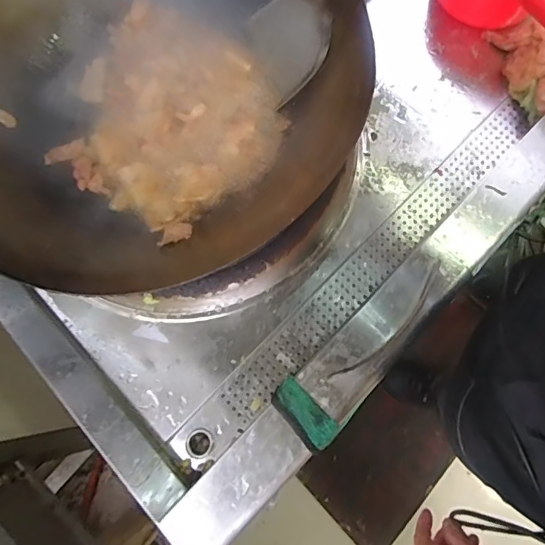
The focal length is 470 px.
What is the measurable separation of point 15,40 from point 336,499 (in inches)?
47.99

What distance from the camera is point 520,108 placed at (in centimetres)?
62.3

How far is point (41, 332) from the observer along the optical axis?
0.628 metres

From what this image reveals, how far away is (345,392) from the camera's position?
55.5cm

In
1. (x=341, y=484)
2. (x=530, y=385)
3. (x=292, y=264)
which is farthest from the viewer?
(x=341, y=484)

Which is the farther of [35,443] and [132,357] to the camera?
[35,443]

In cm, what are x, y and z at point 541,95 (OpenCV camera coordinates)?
(36.5, -24.0, 58.5)

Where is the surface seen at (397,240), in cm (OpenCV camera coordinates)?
(16.9, -4.5, 61.7)

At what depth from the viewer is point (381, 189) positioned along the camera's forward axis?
63.5 centimetres

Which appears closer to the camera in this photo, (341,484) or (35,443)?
(35,443)

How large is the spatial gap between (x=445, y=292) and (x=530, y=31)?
40.7cm

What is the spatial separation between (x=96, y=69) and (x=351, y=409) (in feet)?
1.790

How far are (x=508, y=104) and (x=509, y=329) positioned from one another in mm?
363

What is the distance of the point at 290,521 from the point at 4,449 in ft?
2.847

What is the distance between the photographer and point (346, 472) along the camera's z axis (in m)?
1.319

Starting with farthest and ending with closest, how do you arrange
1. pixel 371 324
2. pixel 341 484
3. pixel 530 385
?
1. pixel 341 484
2. pixel 371 324
3. pixel 530 385

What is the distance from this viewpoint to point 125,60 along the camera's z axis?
623mm

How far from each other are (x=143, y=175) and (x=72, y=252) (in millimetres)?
150

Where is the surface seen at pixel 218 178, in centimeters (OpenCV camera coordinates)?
(-6.2, -11.5, 56.4)

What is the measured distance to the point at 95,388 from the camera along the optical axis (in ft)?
1.975

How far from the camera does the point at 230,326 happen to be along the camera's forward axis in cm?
61.9

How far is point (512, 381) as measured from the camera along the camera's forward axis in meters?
0.426

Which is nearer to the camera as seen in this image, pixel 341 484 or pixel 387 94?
pixel 387 94
